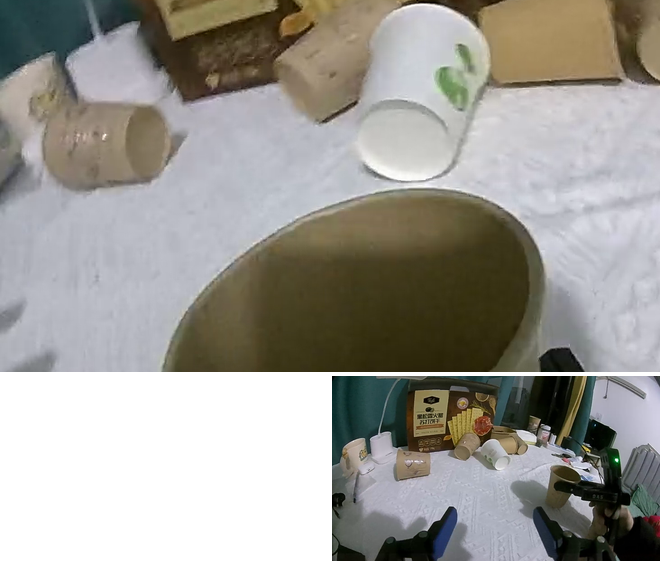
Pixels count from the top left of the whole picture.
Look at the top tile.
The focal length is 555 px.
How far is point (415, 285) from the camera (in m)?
0.121
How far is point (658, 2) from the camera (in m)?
0.271
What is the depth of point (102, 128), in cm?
36.0
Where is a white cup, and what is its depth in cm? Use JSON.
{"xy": [427, 93], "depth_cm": 26.2}
